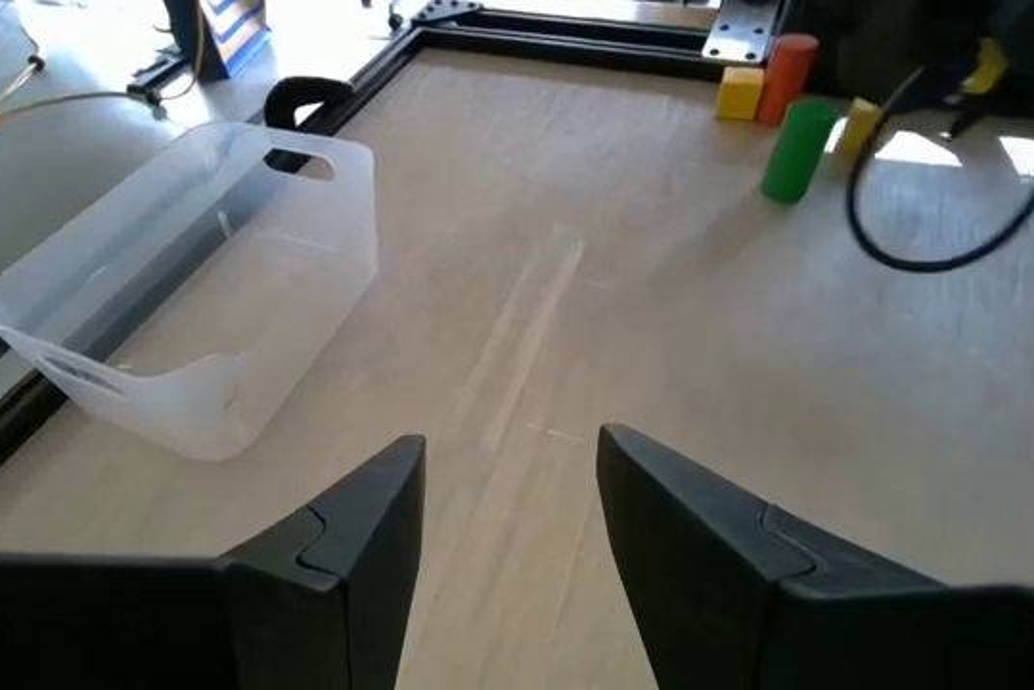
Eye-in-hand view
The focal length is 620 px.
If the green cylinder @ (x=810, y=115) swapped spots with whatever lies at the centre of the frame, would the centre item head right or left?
right

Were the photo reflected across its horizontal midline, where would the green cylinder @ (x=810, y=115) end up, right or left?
right

